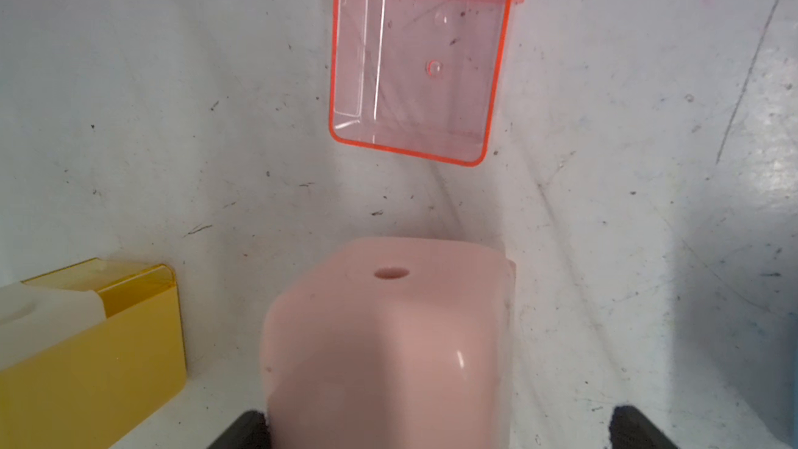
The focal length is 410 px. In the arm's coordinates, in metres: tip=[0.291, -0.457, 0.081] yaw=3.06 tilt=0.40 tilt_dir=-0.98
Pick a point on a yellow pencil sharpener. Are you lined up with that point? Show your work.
Yellow pencil sharpener: pixel (2, 382)
Where the gripper would land: (415, 423)
Error right in the picture: about -0.135 m
Error up in the picture: about -0.012 m, ignoring height (the point only appears above the landing spot because of the viewpoint)
Picture right, in the arm's axes = (cos(yaw), sin(yaw)) = (cos(3.06), sin(3.06)) = (-0.997, 0.082)
Picture up, in the arm's axes = (-sin(yaw), cos(yaw)) = (-0.082, -0.997)
Move = error right * picture right + error up * picture up = -0.135 * (-0.997, 0.082) + (-0.012) * (-0.082, -0.997) = (0.136, 0.001) m
Goal = tip + move = (0.291, -0.457) + (0.136, 0.001) = (0.427, -0.456) m
Length of the move = sqrt(0.136^2 + 0.001^2) = 0.136 m
Lined up (within 0.02 m)? 0.136 >= 0.02, so no
